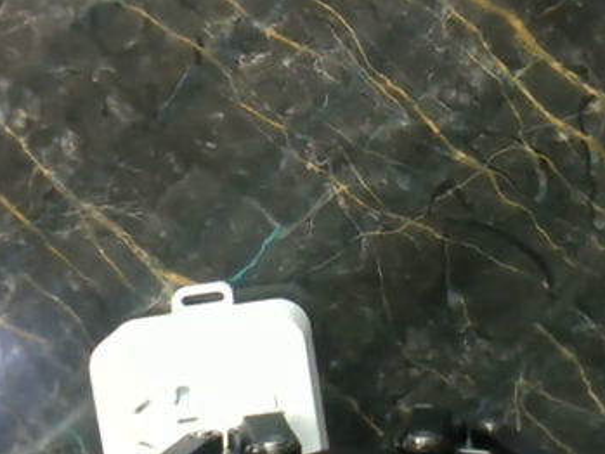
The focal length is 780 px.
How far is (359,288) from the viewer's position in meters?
0.283

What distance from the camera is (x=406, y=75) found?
0.273m

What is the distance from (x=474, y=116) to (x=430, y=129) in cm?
1.6

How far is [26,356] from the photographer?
29.6 cm

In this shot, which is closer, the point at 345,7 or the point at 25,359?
the point at 345,7

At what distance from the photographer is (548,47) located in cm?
26.8

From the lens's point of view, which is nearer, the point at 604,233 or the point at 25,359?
the point at 604,233

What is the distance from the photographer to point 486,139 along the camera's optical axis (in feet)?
0.895

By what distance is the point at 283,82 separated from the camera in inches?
10.92

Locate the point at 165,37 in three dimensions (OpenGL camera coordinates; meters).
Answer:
(-0.048, 0.067, -0.279)

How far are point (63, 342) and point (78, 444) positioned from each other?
0.038m

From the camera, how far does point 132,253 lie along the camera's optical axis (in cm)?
28.9

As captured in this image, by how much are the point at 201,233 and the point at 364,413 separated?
8.9 cm

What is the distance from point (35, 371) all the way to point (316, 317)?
104 mm

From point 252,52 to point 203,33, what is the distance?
1.8cm

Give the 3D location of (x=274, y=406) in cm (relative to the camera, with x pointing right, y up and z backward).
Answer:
(-0.9, -6.0, -26.4)

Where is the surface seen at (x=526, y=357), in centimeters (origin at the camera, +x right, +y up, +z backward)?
(8.1, -4.7, -28.0)

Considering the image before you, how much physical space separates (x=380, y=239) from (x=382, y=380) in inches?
2.03

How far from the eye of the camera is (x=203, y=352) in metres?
0.262

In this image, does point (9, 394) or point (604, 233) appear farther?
point (9, 394)

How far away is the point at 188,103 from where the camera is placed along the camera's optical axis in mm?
281
